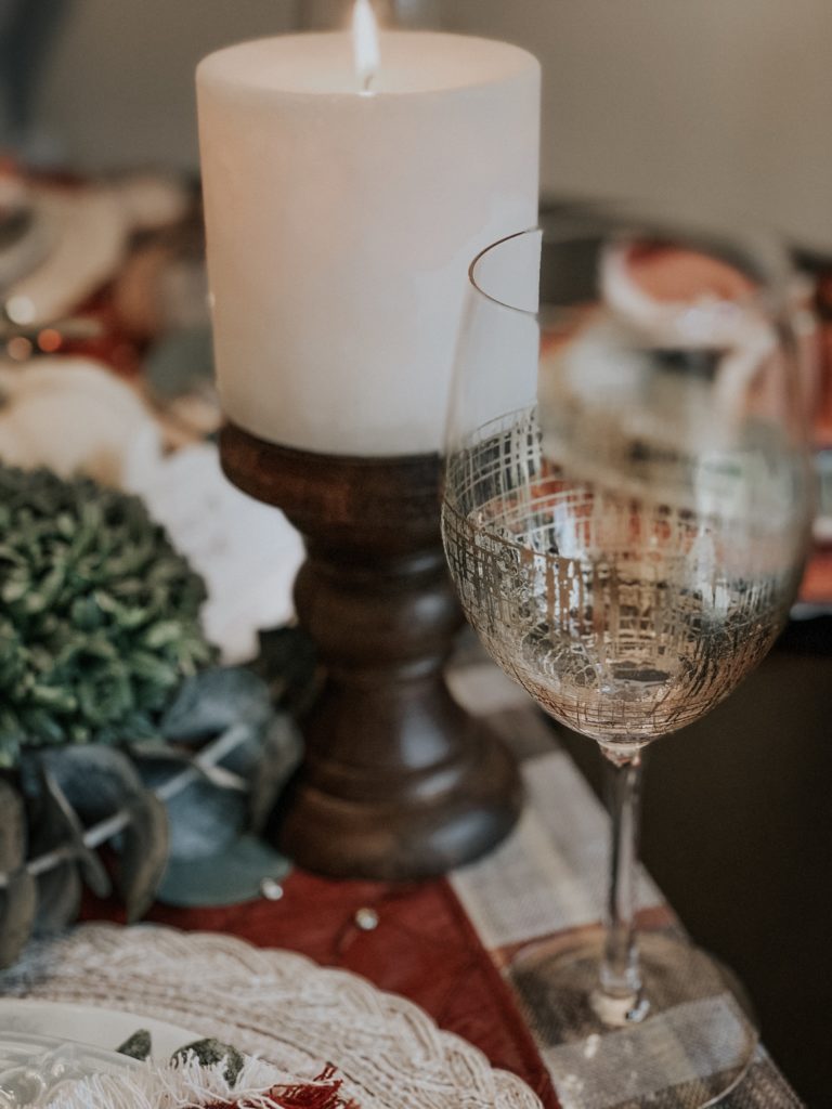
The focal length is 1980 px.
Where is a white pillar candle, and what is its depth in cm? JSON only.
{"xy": [358, 224], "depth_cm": 49.7}
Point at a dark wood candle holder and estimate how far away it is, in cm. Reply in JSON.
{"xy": [377, 672], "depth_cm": 57.1}
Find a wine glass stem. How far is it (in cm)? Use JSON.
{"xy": [622, 885], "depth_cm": 52.2}
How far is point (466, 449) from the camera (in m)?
0.474
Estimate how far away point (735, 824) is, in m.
0.581
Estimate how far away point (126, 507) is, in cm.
56.6
